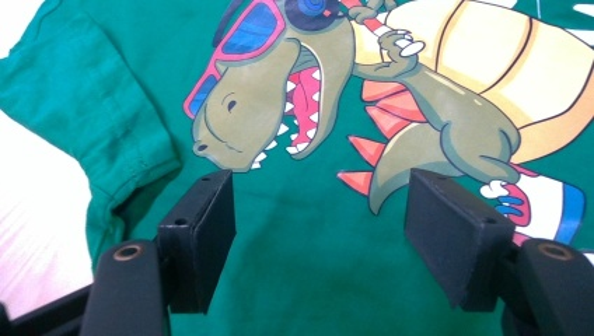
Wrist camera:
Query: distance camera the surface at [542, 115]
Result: 11.7 centimetres
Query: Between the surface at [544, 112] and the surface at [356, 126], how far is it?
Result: 7.2 centimetres
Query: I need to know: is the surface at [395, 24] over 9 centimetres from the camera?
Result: yes
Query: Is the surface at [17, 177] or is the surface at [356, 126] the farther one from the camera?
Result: the surface at [17, 177]
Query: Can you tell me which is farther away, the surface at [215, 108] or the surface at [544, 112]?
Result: the surface at [215, 108]
